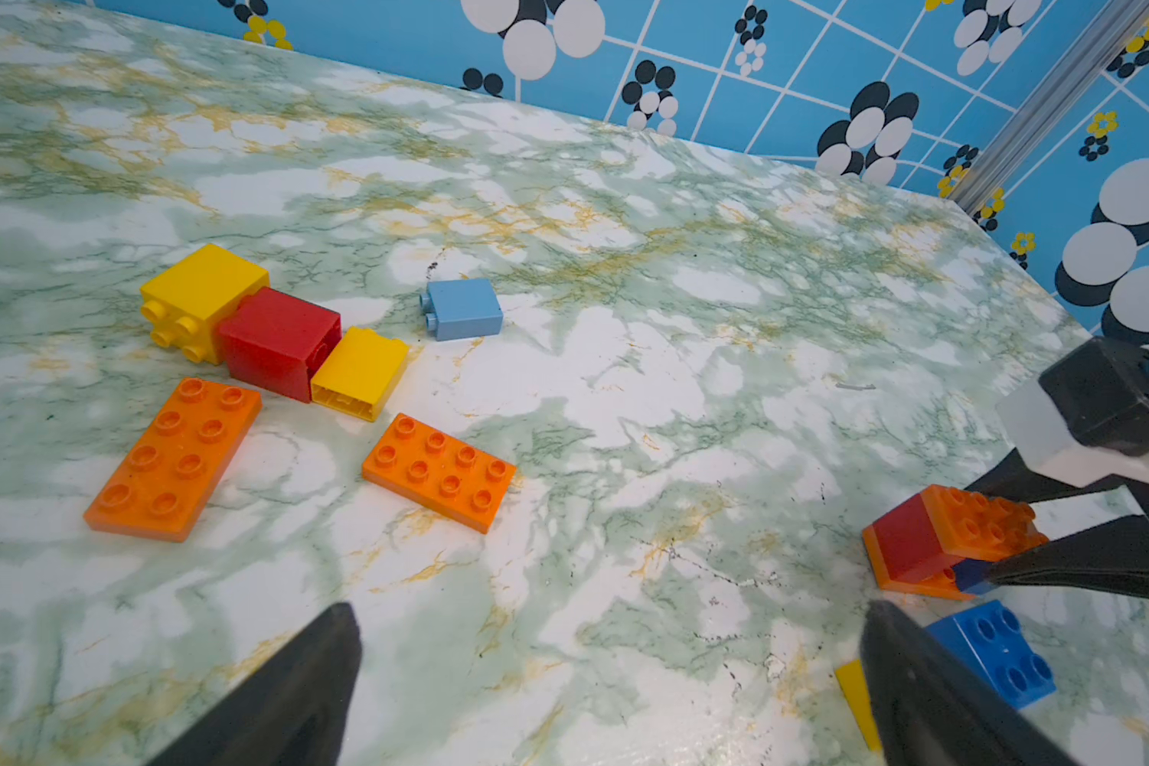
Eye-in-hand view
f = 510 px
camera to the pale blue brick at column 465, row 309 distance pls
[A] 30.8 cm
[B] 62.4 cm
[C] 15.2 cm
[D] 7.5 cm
[A] 30.8 cm
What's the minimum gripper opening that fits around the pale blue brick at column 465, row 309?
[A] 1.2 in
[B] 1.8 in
[B] 1.8 in
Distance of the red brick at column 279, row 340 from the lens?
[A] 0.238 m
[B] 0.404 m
[A] 0.238 m
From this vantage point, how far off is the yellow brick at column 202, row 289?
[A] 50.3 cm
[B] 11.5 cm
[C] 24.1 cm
[C] 24.1 cm
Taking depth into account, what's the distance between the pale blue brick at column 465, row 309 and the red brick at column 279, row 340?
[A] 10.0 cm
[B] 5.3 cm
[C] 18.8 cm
[A] 10.0 cm
